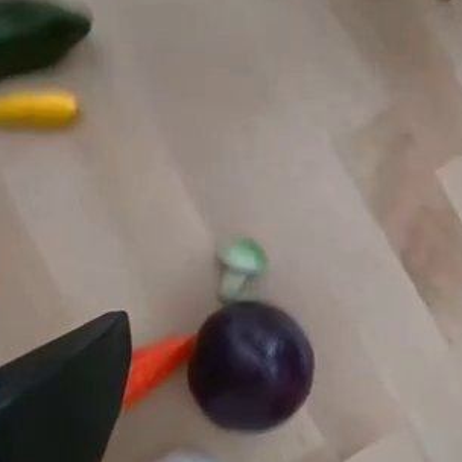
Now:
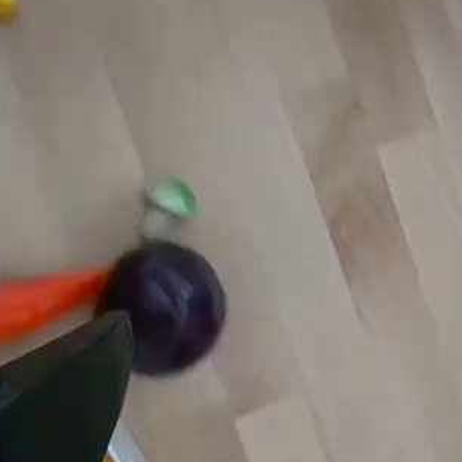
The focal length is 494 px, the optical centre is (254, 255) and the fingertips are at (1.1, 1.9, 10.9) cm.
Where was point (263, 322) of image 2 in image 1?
[351, 363]
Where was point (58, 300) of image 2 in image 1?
[154, 371]
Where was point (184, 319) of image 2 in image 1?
[274, 373]
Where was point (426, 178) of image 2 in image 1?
out of view
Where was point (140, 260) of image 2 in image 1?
[224, 322]
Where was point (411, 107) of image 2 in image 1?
out of view
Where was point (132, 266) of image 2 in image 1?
[217, 329]
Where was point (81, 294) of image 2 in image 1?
[173, 363]
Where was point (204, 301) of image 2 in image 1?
[290, 351]
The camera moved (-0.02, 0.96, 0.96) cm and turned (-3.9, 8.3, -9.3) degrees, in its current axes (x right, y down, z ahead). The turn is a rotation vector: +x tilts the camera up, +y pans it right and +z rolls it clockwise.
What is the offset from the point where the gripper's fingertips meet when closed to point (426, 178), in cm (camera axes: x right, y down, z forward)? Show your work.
Match in image 1: out of view, so can't triangulate
Estimated depth ≈ 32.1 cm
Right of the camera = (x - centre x) · depth / focal length = (426 - 254) · 32.1 / 494 = 11.2 cm
Down from the camera = (y - centre y) · depth / focal length = (178 - 255) · 32.1 / 494 = -5.0 cm
Offset = (right, down, depth) - fingertips = (11.2, -5.0, 32.1) - (1.1, 1.9, 10.9) = (10.1, -6.9, 21.2) cm
Between the fingers? no
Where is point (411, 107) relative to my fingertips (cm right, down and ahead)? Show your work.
Match in image 1: out of view, so can't triangulate
Estimated depth ≈ 32.0 cm
Right of the camera = (x - centre x) · depth / focal length = (411 - 254) · 32.0 / 494 = 10.2 cm
Down from the camera = (y - centre y) · depth / focal length = (107 - 255) · 32.0 / 494 = -9.6 cm
Offset = (right, down, depth) - fingertips = (10.2, -9.6, 32.0) - (1.1, 1.9, 10.9) = (9.1, -11.5, 21.1) cm
Between the fingers? no
